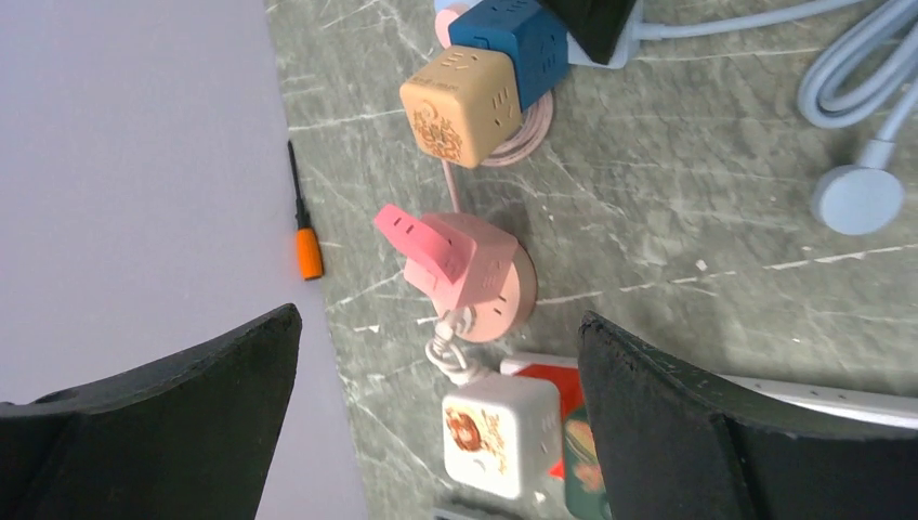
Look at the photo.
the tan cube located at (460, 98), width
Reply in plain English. Probably around 8.0 centimeters.
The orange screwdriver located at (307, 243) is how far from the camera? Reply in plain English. I'd estimate 58.7 centimeters.
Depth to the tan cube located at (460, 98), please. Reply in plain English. It's roughly 28.3 centimeters from the lens.
